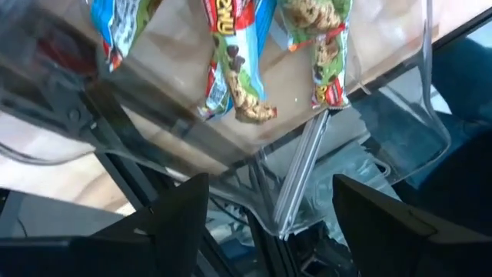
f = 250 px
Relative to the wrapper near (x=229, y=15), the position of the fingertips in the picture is lower.
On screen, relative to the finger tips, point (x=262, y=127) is higher.
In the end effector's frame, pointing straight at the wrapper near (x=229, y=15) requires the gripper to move up.
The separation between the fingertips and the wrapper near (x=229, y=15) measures 9 centimetres.
